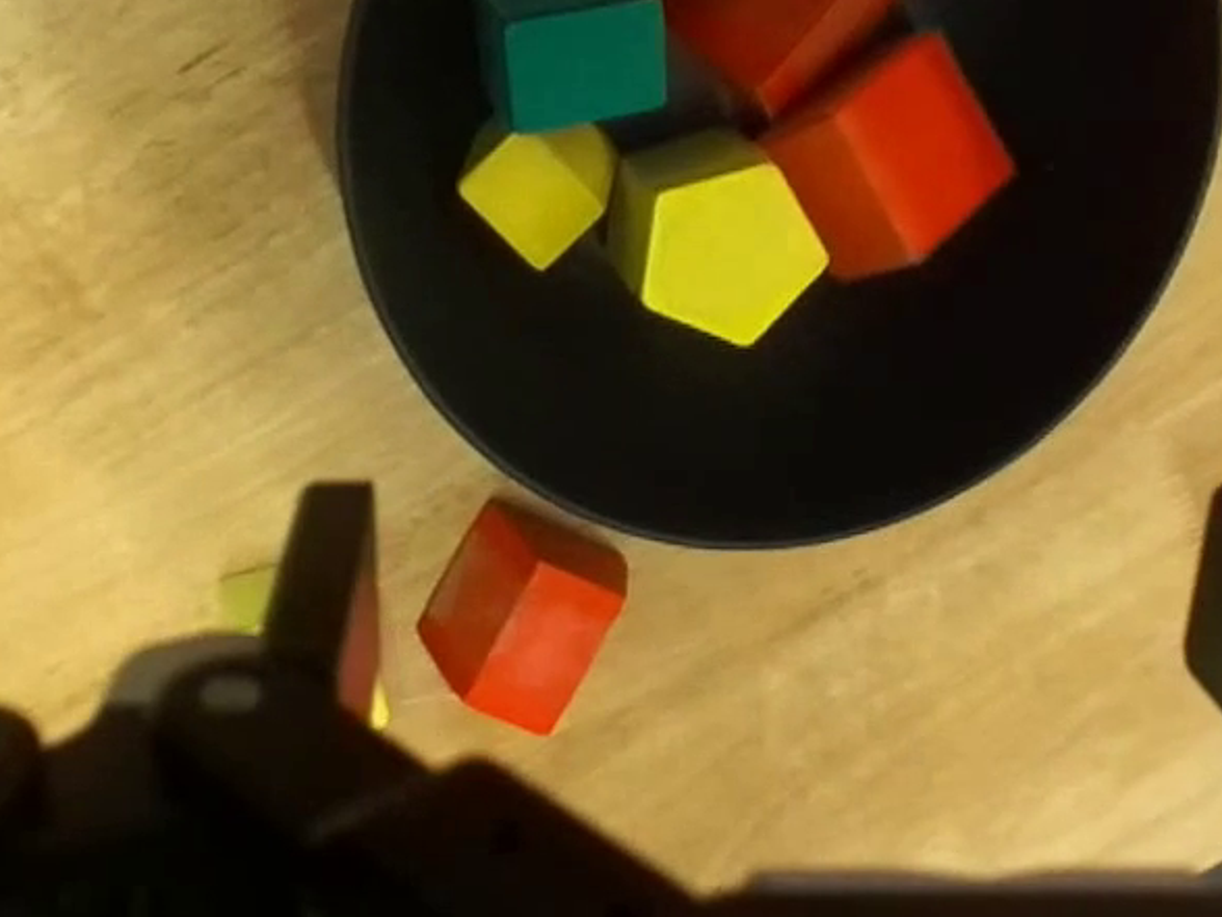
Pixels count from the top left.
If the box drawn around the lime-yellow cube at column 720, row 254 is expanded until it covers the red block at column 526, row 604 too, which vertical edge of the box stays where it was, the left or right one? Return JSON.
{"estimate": "right"}
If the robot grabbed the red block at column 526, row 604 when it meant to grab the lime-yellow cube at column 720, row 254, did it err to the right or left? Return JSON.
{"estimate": "left"}
